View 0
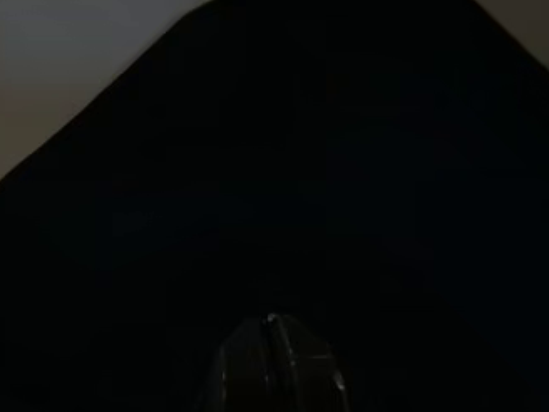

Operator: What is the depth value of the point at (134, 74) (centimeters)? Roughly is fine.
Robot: approx. 70 centimeters
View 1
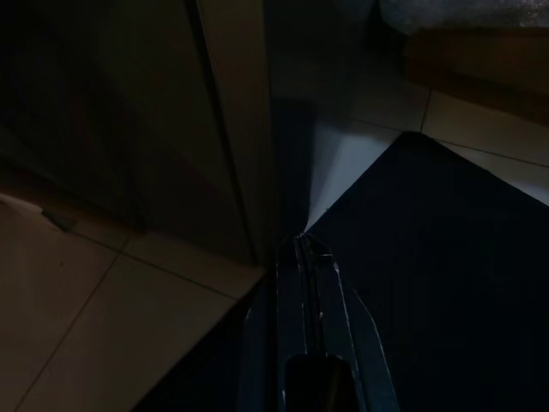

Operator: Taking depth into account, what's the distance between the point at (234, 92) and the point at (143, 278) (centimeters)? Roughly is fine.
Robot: approx. 61 centimeters
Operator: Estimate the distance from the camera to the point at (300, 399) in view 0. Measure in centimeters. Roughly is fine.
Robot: approx. 8 centimeters
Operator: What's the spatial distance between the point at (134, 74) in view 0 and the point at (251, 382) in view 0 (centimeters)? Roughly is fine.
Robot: approx. 65 centimeters
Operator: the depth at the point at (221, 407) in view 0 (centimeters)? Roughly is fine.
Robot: approx. 8 centimeters
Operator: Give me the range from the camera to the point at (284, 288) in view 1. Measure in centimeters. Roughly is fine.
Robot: approx. 8 centimeters
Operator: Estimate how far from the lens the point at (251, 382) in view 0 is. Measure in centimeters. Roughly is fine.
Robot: approx. 8 centimeters
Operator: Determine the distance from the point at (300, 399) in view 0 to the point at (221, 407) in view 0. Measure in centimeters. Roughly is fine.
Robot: approx. 1 centimeter
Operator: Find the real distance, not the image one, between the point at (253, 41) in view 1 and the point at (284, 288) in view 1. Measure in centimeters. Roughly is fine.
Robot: approx. 23 centimeters
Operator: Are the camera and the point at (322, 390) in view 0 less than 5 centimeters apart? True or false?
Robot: false
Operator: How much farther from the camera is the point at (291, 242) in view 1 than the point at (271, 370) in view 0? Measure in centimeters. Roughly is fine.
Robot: 2 centimeters
